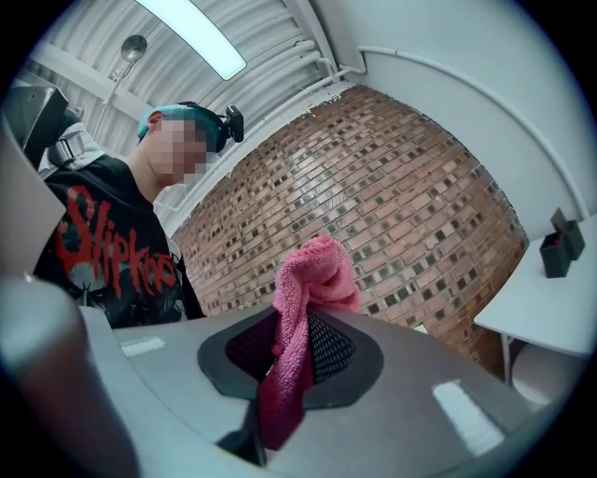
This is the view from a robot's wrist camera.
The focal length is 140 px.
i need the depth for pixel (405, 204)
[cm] ~57.2 cm
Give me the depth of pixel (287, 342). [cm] ~8.6 cm
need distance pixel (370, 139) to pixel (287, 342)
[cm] ~102.0 cm
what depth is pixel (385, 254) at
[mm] ~569 mm
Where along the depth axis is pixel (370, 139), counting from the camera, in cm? ~71.7 cm
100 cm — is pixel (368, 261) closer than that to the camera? yes
